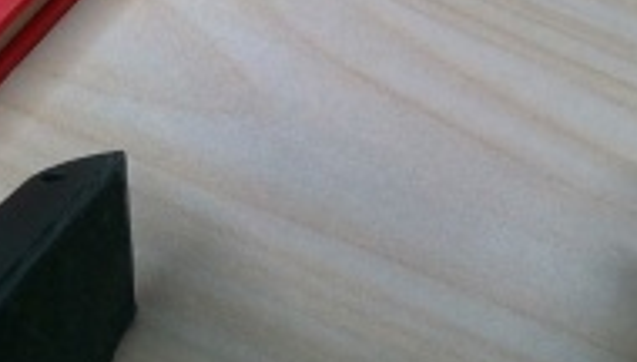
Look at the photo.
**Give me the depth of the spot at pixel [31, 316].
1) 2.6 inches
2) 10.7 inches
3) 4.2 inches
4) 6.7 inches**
1) 2.6 inches

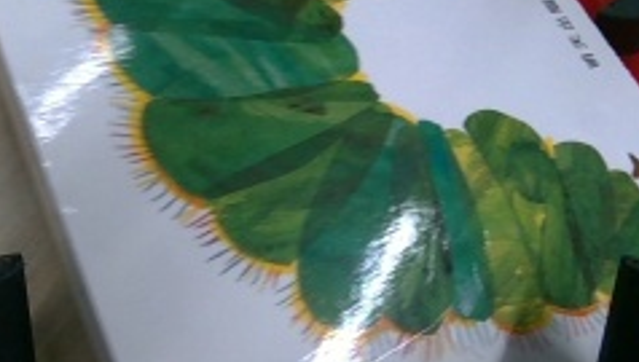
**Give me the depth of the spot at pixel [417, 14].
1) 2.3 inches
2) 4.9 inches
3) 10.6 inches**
2) 4.9 inches

